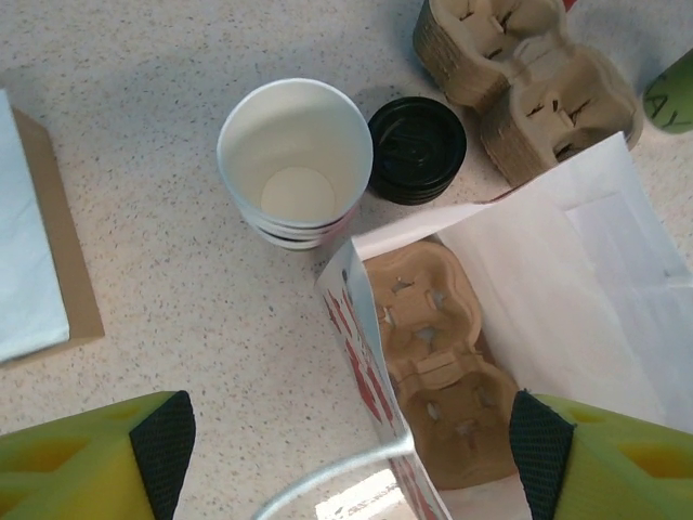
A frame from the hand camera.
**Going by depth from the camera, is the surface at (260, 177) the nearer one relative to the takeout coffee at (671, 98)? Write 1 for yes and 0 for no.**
1

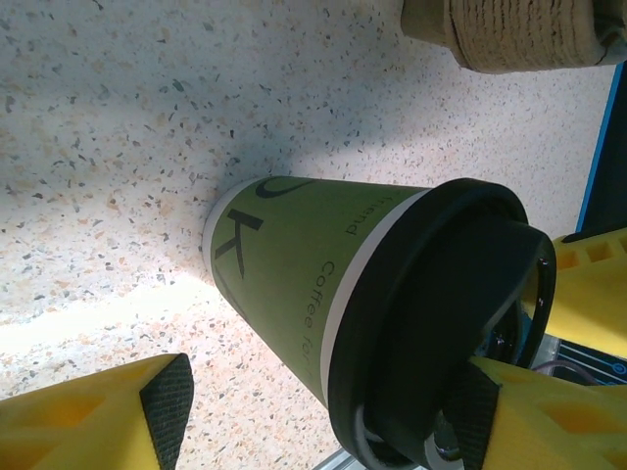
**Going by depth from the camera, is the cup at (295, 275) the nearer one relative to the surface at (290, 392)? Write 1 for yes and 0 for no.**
1

